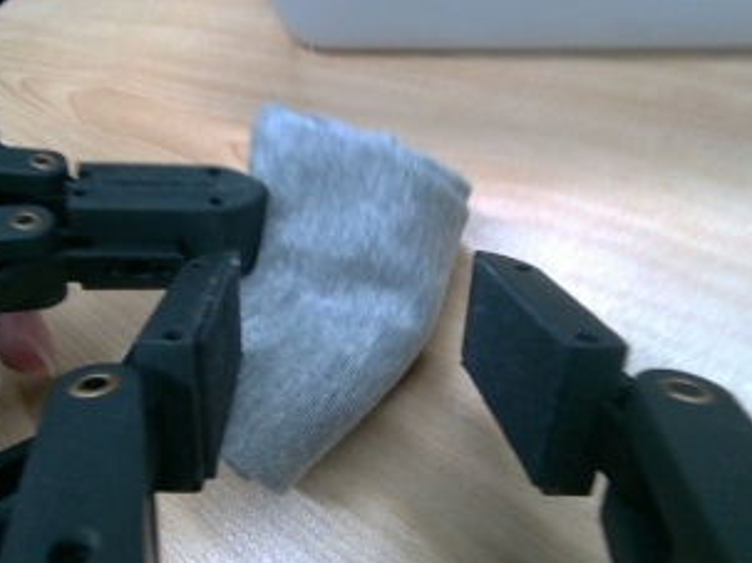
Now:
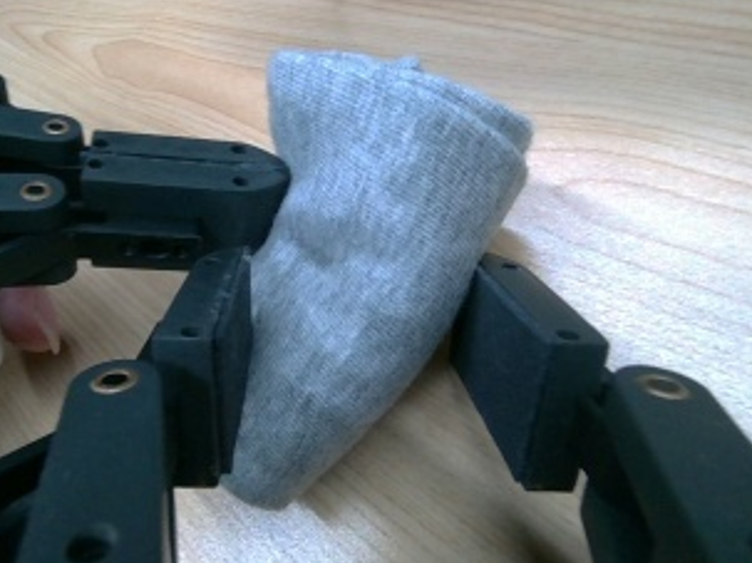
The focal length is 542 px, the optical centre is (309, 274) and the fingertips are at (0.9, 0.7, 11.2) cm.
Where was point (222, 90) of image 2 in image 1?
[189, 137]
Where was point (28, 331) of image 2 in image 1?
[25, 356]
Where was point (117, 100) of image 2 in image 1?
[93, 145]
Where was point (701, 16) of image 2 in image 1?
[589, 78]
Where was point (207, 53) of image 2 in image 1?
[175, 102]
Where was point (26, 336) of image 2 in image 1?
[23, 360]
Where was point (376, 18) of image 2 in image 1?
[324, 73]
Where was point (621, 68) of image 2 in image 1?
[526, 122]
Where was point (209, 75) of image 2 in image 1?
[178, 123]
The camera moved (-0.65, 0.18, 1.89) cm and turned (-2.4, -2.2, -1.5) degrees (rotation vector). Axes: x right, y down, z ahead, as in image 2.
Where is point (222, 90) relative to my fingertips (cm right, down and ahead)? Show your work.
Match in image 1: (189, 137)
Lens distortion: small
With the camera's turn undone = (189, 137) rotated by (2.4, 2.2, 1.5) degrees = (213, 111)
Disparity in y = 111 - 90 = 21 px
Pixels from centre = 111 - 274 = -163 px
Depth = (focal length * move down - pixels from centre * move ahead) / disparity = (542 * 0.18 - (-163) * 1.89) / 21 = (97.56 - (-308.07)) / 21 = 405.63 / 21 = 19.3 cm
Right of the camera = (x - centre x) * depth / focal length = (222 - 309) * 19.3 / 542 = -3.1 cm
Down from the camera = (y - centre y) * depth / focal length = (90 - 274) * 19.3 / 542 = -6.6 cm
Offset = (right, down, depth) - fingertips = (-3.1, -6.6, 19.3) - (0.9, 0.7, 11.2) = (-4.0, -7.3, 8.1) cm
Between the fingers? no
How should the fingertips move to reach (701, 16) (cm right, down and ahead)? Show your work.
Match in image 1: (589, 78)
Lens distortion: small
With the camera's turn undone = (589, 78) rotated by (2.4, 2.2, 1.5) degrees = (626, 55)
Disparity in x = 626 - 701 = -75 px
Pixels from centre = 626 - 309 = 317 px
Depth = (focal length * move right - pixels from centre * move ahead) / disparity = (542 * (-0.65) - 317 * 1.89) / (-75) = (-352.3 - 599.13) / (-75) = -951.43 / (-75) = 12.7 cm
Right of the camera = (x - centre x) * depth / focal length = (701 - 309) * 12.7 / 542 = 9.2 cm
Down from the camera = (y - centre y) * depth / focal length = (16 - 274) * 12.7 / 542 = -6.0 cm
Offset = (right, down, depth) - fingertips = (9.2, -6.0, 12.7) - (0.9, 0.7, 11.2) = (8.3, -6.7, 1.5) cm
Between the fingers? no
